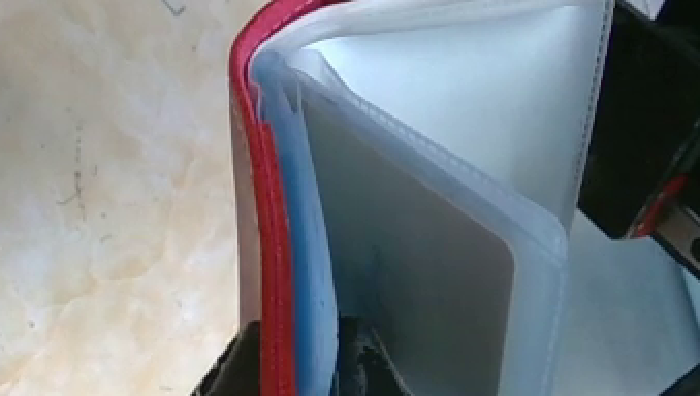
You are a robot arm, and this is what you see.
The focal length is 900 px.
The distance from the camera to point (581, 388) is 62.4 cm.
Seen from the camera, point (430, 203) lies at a depth of 12.2 cm.
The depth of point (692, 159) exceeds that of point (259, 135) by 8.6 cm.
In this image, the depth of point (11, 44) is roughly 28.3 cm.
